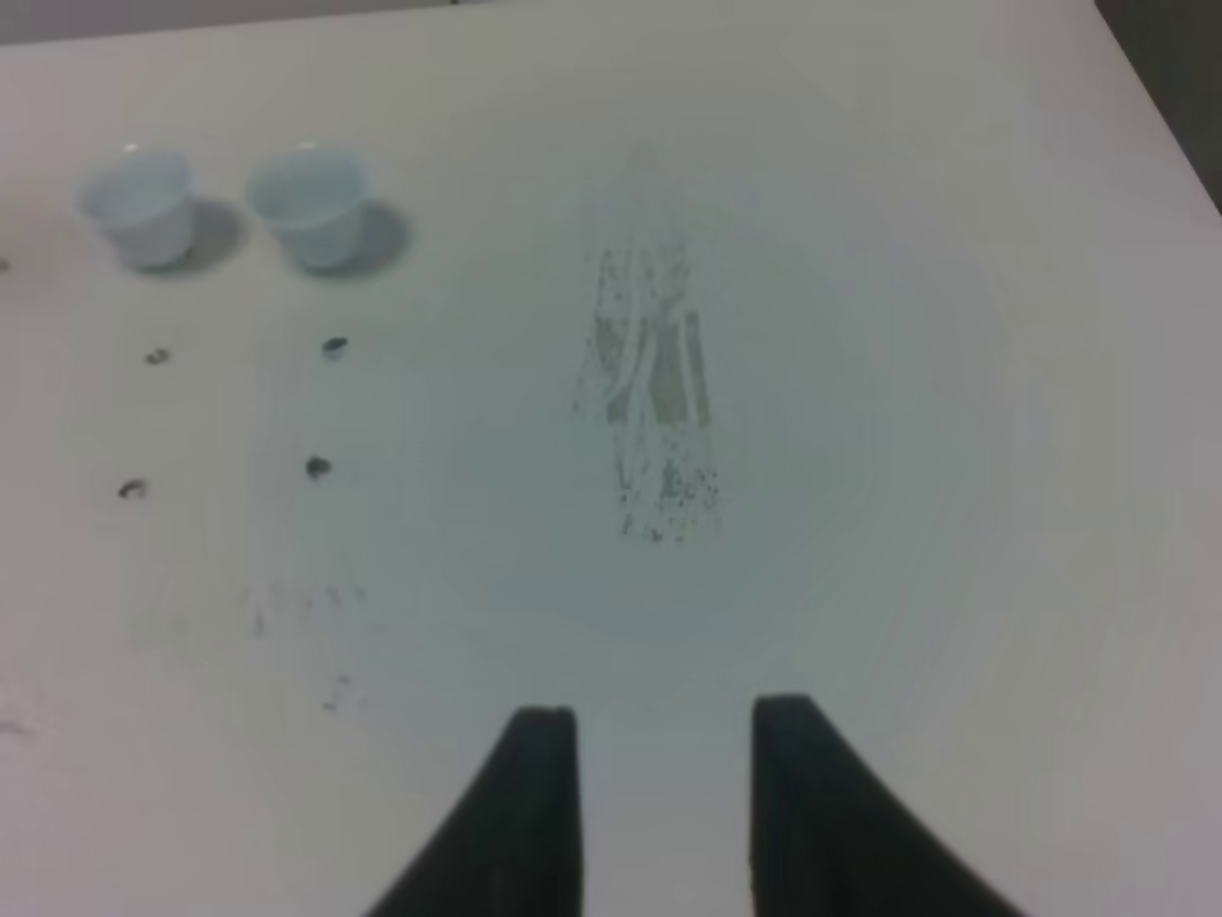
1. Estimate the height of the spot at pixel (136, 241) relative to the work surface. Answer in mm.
24
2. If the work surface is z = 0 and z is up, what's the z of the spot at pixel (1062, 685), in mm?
0
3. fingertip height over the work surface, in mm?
238
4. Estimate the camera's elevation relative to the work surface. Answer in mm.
350
